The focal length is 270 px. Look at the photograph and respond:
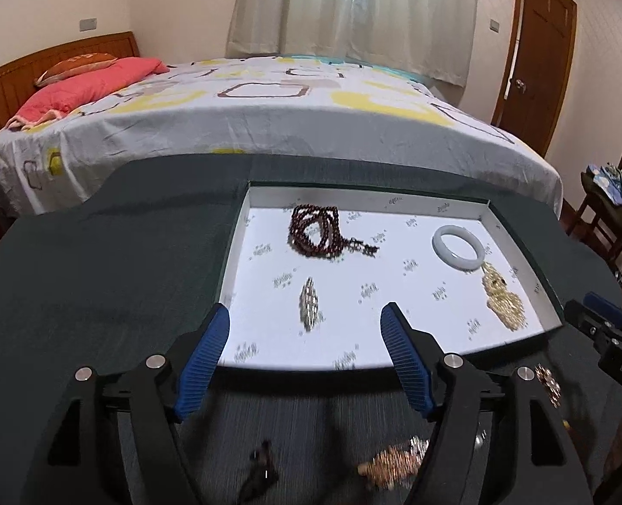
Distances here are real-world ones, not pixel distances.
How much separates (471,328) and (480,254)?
0.103 metres

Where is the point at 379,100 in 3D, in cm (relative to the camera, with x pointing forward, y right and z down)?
(53.2, 15.9, -34.6)

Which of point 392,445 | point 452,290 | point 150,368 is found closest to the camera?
point 150,368

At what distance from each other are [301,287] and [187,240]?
0.440 ft

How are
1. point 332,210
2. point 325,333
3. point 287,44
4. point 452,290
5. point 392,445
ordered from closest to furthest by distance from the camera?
point 392,445 → point 325,333 → point 452,290 → point 332,210 → point 287,44

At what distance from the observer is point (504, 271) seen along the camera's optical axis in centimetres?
26.2

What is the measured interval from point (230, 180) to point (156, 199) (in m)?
0.113

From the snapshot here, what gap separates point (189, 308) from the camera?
205mm

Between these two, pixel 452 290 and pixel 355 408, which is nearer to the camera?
pixel 355 408

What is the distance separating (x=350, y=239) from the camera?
0.270m

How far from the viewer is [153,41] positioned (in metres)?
1.257

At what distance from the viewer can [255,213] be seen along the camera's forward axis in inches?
11.70

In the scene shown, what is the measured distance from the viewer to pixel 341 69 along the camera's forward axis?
43.63 inches

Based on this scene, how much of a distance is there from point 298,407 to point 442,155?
0.492m

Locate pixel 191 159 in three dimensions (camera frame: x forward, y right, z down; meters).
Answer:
(0.424, -0.212, -0.165)

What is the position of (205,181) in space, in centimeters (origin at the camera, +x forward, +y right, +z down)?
(36.5, -15.6, -10.4)

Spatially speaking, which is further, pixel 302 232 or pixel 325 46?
pixel 325 46

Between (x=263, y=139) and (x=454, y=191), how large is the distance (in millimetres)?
354

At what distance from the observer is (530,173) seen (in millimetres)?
453

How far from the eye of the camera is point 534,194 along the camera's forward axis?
0.479 meters

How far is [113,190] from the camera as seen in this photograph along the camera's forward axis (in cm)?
34.3

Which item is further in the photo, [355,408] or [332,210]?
[332,210]

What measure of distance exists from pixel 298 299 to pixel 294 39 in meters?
1.751
